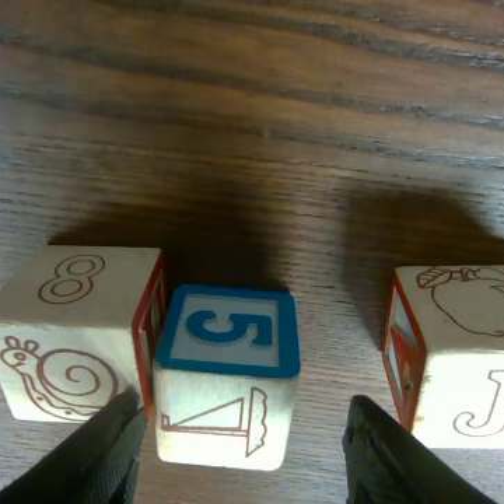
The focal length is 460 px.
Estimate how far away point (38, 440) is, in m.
0.152
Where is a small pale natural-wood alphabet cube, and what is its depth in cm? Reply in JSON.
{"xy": [72, 319], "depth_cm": 8.6}
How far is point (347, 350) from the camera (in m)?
0.124
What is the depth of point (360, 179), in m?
0.099
